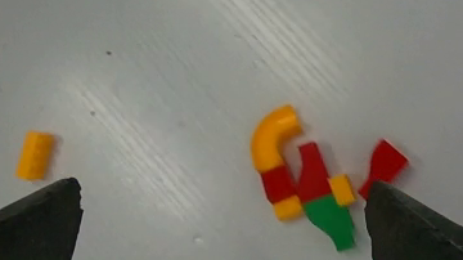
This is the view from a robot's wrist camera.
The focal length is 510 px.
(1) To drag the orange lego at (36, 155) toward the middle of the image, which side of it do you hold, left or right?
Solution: right
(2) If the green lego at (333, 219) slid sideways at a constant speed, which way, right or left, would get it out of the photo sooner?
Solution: right
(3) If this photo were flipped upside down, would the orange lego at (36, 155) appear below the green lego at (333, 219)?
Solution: yes
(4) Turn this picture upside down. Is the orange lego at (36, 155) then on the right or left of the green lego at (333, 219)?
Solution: right
